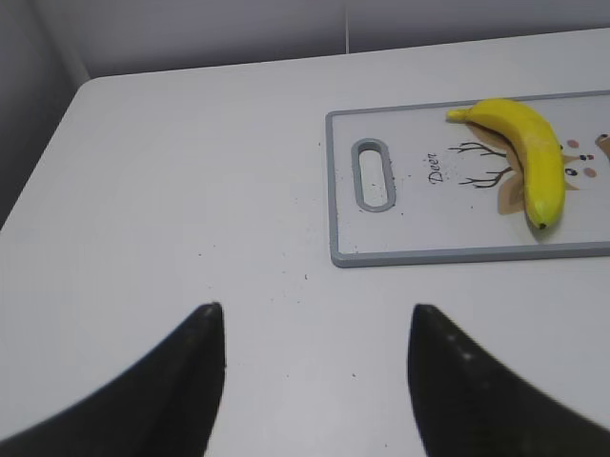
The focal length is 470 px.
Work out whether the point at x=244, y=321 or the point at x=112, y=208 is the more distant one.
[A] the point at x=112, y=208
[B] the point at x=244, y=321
A
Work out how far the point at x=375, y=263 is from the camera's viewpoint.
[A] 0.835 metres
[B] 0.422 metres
B
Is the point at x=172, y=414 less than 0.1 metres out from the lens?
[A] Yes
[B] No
A
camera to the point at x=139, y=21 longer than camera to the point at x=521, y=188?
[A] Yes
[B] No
A
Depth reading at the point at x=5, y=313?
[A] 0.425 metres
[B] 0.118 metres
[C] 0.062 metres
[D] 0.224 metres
A
